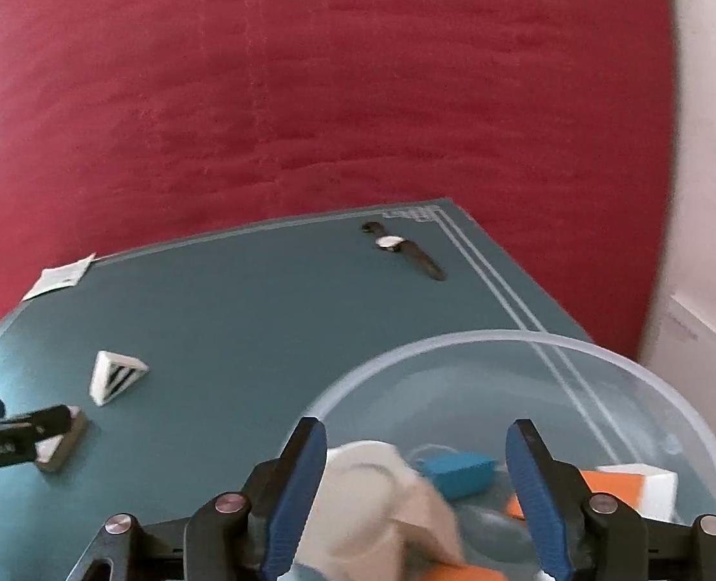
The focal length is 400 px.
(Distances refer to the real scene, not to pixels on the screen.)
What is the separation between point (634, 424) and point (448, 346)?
4.96 inches

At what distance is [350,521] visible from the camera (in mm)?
139

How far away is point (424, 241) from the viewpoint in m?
0.468

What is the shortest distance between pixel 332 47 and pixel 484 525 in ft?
2.001

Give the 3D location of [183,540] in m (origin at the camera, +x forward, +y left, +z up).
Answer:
(0.067, 0.040, -0.052)

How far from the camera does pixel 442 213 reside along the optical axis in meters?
0.554

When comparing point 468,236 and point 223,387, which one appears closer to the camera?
point 223,387

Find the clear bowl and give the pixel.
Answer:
(657,381)

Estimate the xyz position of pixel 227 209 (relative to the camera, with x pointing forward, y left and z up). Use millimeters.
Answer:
(619, 216, 134)

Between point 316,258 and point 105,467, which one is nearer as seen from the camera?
point 105,467

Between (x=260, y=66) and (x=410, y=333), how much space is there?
18.90 inches

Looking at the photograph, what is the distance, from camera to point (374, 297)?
0.365m

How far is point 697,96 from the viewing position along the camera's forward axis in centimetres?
49.1

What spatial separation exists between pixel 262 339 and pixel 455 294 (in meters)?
0.175

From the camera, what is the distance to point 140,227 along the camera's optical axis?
0.616 m

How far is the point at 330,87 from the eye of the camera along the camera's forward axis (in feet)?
1.796

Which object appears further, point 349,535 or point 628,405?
point 628,405

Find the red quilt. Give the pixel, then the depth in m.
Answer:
[316,79], 0.540 m

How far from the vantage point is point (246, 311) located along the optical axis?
1.218 ft
